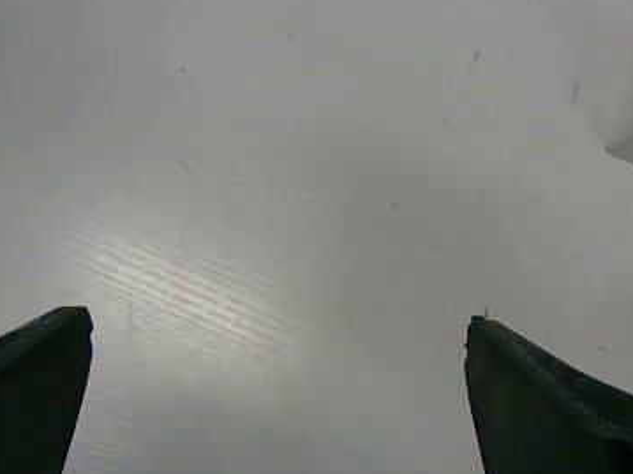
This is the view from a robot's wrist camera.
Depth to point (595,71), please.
42.4 cm

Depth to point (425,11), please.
41.6 cm

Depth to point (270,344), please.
36.5 cm

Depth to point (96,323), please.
35.5 cm

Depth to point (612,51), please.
42.8 cm

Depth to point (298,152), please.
38.8 cm

